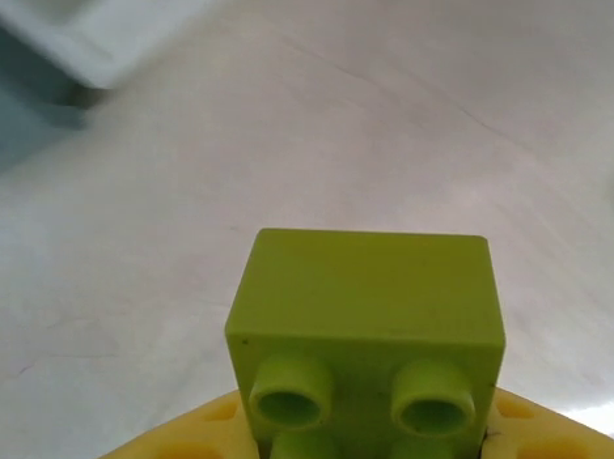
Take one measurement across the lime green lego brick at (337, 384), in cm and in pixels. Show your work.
True span ≈ 3.1 cm
Opposite edges: (238, 384), (494, 384)
Span in pixels = 494 − 238 = 256 px
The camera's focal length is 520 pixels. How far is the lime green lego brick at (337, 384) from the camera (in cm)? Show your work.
Depth = focal length × true span ÷ span in pixels = 520 × 3.1 ÷ 256 = 6.3 cm
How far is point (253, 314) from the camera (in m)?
0.061
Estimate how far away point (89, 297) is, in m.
0.288
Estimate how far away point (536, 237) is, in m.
0.200
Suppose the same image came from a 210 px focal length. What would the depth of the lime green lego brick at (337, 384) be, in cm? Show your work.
Depth = focal length × true span ÷ span in pixels = 210 × 3.1 ÷ 256 = 2.5 cm
